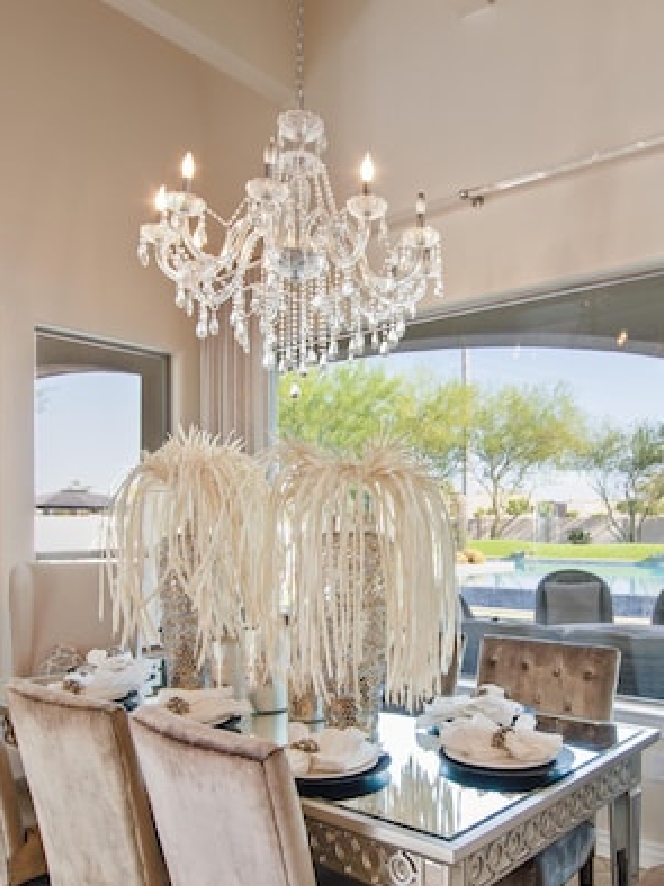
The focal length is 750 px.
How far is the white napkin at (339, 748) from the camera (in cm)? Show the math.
Edges: (285, 751), (381, 751)
Actual size ~ 22.4 cm
Apparent size = 381 - 285 = 96 px
Distance = focal length * actual size / apparent size = 750 * 22.4 / 96 = 175.0 cm
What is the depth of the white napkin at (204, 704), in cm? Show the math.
Edges: (146, 704), (246, 702)
Actual size ~ 27.6 cm
Apparent size = sqrt((246 - 146)**2 + (704 - 702)**2) = 100 px
Distance = focal length * actual size / apparent size = 750 * 27.6 / 100 = 207.0 cm
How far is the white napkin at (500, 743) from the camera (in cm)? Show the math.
Edges: (439, 733), (556, 758)
Actual size ~ 29.2 cm
Apparent size = sqrt((556 - 439)**2 + (758 - 733)**2) = 120 px
Distance = focal length * actual size / apparent size = 750 * 29.2 / 120 = 182.5 cm
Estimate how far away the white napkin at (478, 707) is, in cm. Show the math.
Edges: (420, 717), (534, 719)
Actual size ~ 32.1 cm
Apparent size = sqrt((534 - 420)**2 + (719 - 717)**2) = 114 px
Distance = focal length * actual size / apparent size = 750 * 32.1 / 114 = 211.2 cm
